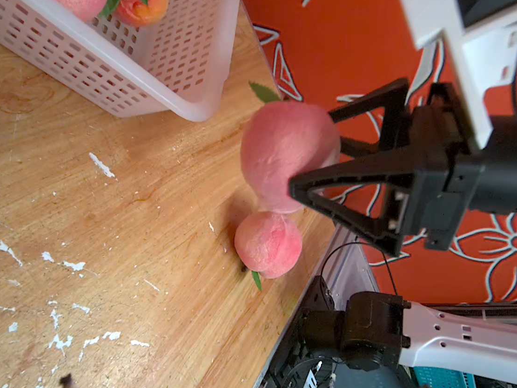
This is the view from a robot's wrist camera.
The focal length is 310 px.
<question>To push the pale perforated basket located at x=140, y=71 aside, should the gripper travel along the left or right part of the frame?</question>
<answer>Left</answer>
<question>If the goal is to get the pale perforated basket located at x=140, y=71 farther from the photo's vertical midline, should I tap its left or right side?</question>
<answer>Right</answer>
